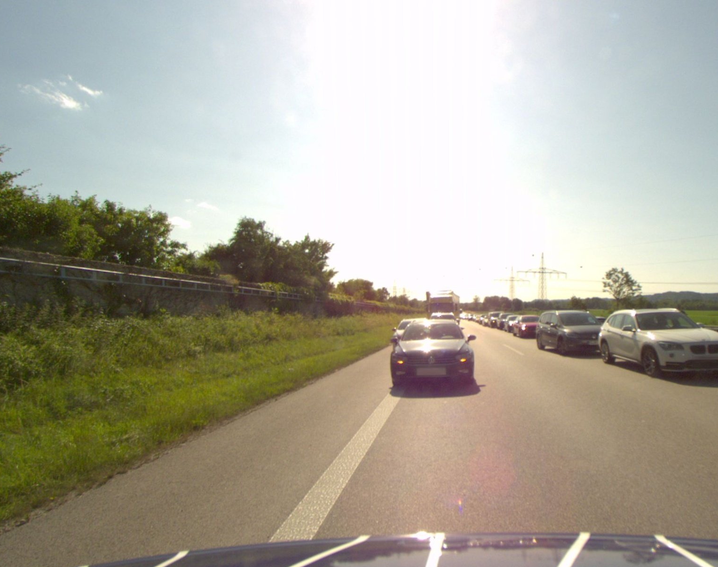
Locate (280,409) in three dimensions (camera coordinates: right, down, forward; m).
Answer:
(-1.39, 2.40, 8.33)

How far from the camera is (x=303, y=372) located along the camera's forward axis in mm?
12619

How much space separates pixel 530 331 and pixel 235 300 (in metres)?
16.5

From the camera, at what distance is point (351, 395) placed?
9.21 metres

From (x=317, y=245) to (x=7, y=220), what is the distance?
21.3 metres

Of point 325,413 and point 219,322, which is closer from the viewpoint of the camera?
point 325,413

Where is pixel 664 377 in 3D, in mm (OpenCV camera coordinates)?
(6630, 2015, 8048)

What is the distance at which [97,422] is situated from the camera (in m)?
7.77

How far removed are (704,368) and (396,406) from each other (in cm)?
639

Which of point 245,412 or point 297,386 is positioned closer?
point 245,412

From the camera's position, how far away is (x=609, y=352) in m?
10.7

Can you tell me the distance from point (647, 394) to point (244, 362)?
37.7 ft

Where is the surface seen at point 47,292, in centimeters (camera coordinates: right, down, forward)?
(-653, 27, 1084)

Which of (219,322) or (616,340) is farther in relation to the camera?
(219,322)

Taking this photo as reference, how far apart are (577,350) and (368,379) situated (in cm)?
732

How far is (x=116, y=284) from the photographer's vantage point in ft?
40.6

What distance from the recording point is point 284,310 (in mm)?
23330

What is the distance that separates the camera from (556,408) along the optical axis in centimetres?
673

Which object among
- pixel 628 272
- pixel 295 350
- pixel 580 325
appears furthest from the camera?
pixel 628 272

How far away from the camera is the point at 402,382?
28.2 feet

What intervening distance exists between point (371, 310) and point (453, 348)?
132 feet

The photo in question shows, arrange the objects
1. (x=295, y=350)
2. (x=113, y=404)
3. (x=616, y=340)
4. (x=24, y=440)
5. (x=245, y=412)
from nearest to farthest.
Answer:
(x=24, y=440), (x=245, y=412), (x=113, y=404), (x=616, y=340), (x=295, y=350)

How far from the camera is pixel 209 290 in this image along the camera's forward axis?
16.6m
